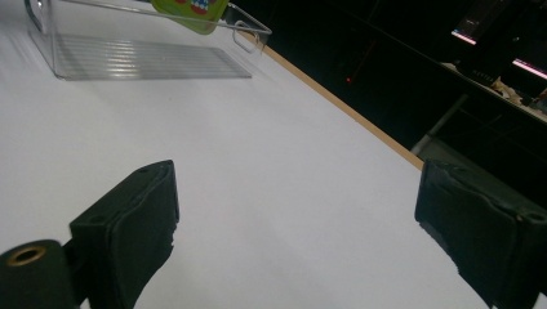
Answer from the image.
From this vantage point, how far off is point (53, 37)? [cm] 23.5 centimetres.
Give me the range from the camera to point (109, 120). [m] 0.238 metres.
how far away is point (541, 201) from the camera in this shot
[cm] 137.3 centimetres.
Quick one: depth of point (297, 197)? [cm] 25.7 centimetres.
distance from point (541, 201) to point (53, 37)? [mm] 1921 millimetres.
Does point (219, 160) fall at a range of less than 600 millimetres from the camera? Yes.
